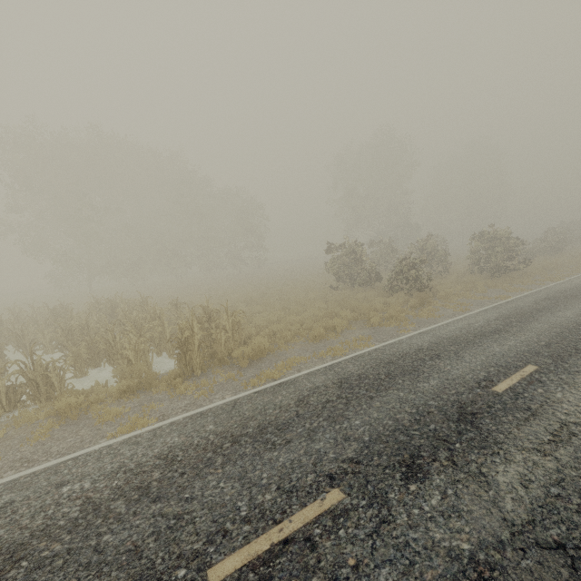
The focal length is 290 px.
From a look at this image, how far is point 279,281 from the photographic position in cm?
2816

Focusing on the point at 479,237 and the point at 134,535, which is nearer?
the point at 134,535

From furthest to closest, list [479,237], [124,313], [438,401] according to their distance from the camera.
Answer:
[479,237]
[124,313]
[438,401]

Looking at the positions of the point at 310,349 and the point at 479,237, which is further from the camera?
the point at 479,237

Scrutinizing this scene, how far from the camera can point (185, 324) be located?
8227 millimetres

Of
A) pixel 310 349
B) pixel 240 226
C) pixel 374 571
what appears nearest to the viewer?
pixel 374 571

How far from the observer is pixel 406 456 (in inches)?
172

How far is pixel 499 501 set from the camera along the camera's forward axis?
11.5ft

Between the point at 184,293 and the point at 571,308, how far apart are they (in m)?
24.6

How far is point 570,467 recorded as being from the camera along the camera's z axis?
392 cm

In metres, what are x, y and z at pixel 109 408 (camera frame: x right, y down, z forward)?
(-4.31, 2.82, 6.92)

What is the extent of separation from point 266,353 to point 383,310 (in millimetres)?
7108

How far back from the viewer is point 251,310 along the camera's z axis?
1600 centimetres

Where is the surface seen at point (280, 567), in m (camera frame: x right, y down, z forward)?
(-0.10, 2.87, 3.01)

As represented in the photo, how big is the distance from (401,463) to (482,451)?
1.25 metres

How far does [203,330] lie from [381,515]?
26.8 ft

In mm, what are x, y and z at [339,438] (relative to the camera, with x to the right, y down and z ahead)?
(834, 2503, 4898)

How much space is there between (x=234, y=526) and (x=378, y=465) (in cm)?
210

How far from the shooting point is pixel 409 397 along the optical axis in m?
5.96

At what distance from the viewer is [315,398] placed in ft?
20.7

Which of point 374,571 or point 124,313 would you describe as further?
point 124,313
